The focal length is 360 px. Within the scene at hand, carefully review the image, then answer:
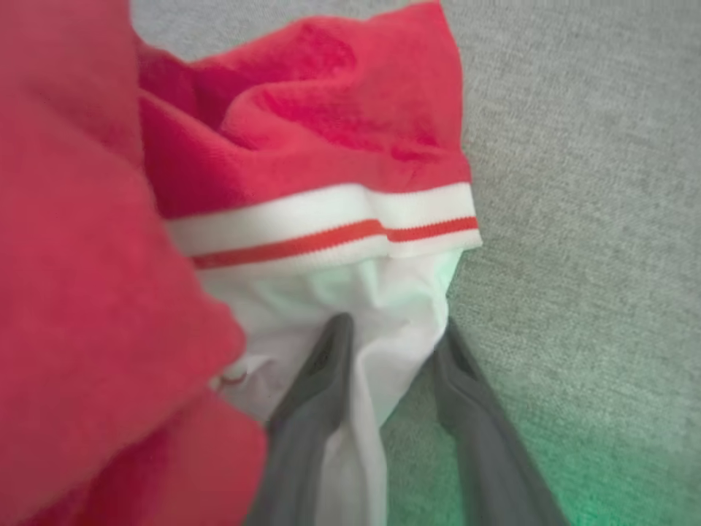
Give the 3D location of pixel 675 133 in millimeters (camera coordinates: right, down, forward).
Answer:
(97, -39, 99)

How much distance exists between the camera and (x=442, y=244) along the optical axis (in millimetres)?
89

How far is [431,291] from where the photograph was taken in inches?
3.42

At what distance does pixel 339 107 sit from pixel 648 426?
0.105 m

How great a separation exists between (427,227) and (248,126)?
0.046 m

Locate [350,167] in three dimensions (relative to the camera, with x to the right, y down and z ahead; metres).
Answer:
(0.000, -0.022, 0.084)

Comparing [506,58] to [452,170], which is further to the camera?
[506,58]

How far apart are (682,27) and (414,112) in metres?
0.111

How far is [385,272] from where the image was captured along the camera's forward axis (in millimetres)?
89

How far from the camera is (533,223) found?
0.098m

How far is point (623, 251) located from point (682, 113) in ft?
0.172

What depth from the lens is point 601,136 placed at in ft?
0.339

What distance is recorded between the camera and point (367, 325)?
0.293 ft

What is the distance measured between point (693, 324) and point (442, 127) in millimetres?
82

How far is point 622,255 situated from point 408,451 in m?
0.077

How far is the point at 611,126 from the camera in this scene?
10.4cm

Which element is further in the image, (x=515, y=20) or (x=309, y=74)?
(x=515, y=20)

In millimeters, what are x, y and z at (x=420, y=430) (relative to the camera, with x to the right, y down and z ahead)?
(18, 42, 86)

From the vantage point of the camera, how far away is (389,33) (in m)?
0.088

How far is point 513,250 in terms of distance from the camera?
0.317ft

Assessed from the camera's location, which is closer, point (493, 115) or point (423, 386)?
point (423, 386)
